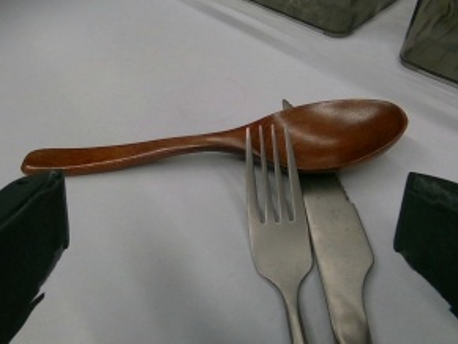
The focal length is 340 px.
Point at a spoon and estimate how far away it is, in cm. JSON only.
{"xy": [304, 133], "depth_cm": 15.0}
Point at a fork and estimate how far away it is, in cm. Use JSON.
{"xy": [272, 220], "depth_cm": 14.3}
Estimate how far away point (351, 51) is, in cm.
20.8
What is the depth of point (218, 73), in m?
0.213
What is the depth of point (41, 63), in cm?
25.3
